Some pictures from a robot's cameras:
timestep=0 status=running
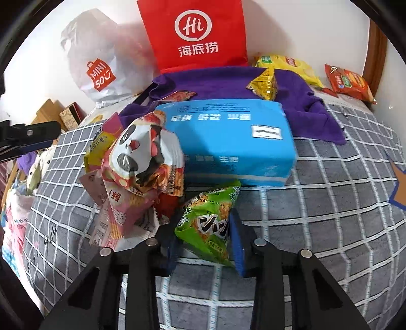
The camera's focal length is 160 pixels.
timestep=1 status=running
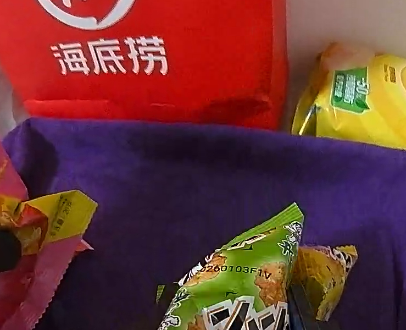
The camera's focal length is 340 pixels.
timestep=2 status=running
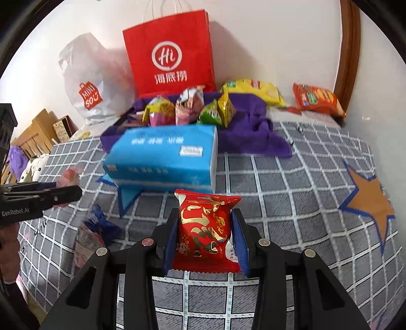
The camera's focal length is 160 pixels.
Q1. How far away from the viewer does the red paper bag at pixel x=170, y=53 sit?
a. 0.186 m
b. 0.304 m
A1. b

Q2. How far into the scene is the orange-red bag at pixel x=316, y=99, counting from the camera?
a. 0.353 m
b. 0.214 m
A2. a

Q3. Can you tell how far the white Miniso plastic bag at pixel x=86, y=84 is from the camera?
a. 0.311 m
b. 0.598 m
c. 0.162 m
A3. a

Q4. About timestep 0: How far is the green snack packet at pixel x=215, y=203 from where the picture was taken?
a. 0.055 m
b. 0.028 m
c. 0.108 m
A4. c

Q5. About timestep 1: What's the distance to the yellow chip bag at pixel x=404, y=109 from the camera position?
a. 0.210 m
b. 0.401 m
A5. a

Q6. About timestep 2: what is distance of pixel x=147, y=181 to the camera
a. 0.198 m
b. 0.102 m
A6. a

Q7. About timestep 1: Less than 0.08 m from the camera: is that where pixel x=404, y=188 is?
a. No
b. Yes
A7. a

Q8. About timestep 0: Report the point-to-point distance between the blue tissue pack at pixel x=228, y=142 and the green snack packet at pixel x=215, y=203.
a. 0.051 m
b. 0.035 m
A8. a

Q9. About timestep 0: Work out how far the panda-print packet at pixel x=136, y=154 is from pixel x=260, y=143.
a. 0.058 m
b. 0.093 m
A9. b

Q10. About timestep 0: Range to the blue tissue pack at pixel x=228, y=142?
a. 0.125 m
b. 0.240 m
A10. a

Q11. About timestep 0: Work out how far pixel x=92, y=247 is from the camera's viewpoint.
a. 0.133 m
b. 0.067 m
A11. a

